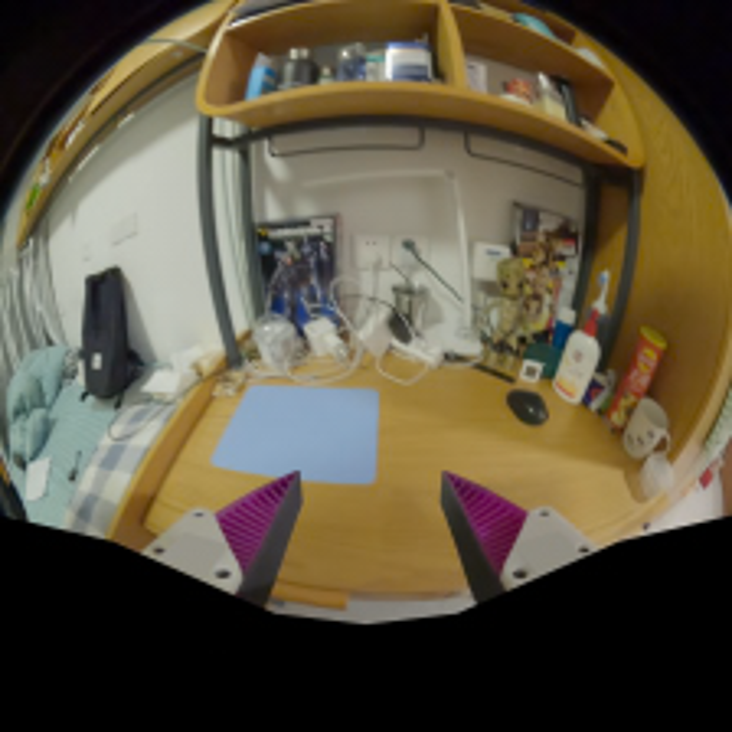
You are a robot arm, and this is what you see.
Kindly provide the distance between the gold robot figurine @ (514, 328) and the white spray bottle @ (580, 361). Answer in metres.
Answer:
0.189 meters.
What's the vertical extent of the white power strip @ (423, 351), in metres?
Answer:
0.040 meters.
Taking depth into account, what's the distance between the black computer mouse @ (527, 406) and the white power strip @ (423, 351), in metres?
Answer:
0.247 meters.
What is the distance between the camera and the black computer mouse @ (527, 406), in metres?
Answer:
0.450 meters.
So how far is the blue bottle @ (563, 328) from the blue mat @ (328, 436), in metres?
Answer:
0.601 meters.
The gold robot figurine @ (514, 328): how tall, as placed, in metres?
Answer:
0.216 meters.
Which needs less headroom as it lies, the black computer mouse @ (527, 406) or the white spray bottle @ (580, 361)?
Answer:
The black computer mouse.
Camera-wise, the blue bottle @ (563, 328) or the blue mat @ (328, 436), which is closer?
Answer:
The blue mat.
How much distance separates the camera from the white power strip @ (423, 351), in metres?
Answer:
0.599 meters.
